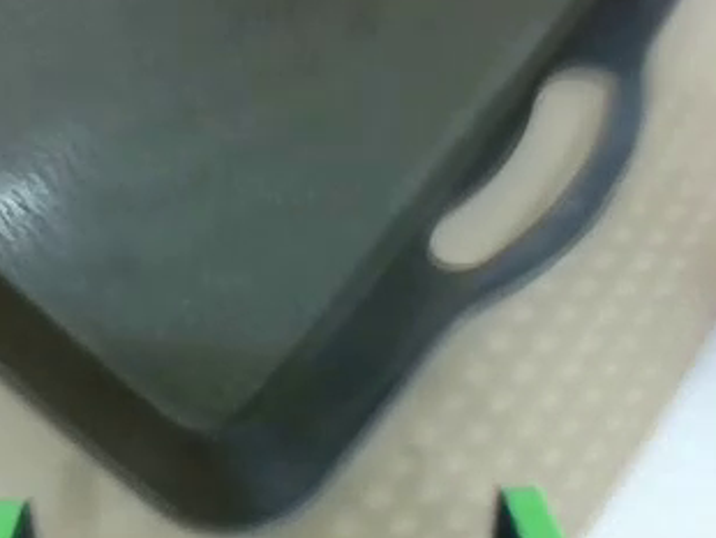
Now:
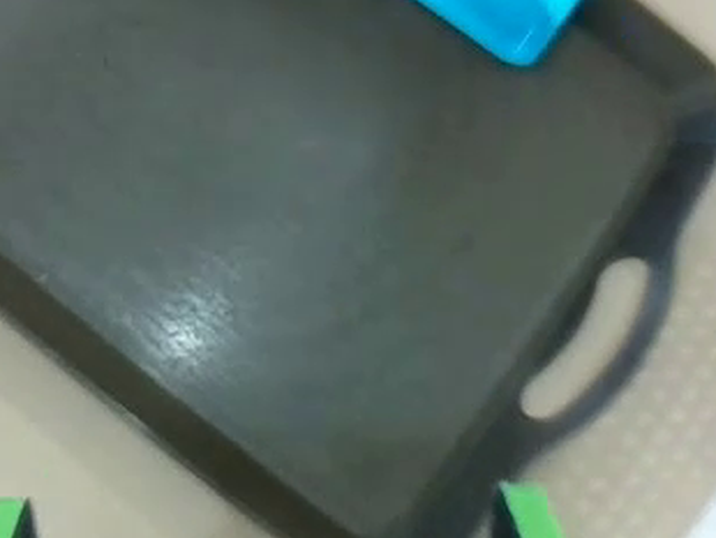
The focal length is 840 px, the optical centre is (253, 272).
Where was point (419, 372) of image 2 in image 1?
[286, 192]
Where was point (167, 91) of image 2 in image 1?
out of view
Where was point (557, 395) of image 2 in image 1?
[480, 241]
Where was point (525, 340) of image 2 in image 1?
[436, 163]
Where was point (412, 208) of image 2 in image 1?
out of view
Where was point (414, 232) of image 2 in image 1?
[291, 0]
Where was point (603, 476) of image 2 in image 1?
[533, 364]
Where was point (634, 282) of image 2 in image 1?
[582, 105]
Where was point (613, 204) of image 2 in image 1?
[554, 7]
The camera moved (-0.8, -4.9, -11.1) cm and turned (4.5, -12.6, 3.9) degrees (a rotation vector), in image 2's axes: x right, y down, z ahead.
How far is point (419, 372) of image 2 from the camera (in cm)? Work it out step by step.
Match in image 1: (286, 192)
Lens distortion: small
Corrected for the turn = (286, 192) rotated by (-4.5, 12.6, -3.9) degrees = (472, 248)
Parallax in y = 248 - 372 = -124 px
Pixels from centre = 248 - 272 = -24 px
Depth = (focal length × move down - pixels from centre × move ahead) / parallax = (840 × (-4.9) - (-24) × (-11.1)) / (-124) = (-4116 - 266.4) / (-124) = -4382.4 / (-124) = 35.3 cm
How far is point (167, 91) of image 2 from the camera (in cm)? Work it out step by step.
Match in image 1: out of view, so can't triangulate
Depth ≈ 37.0 cm
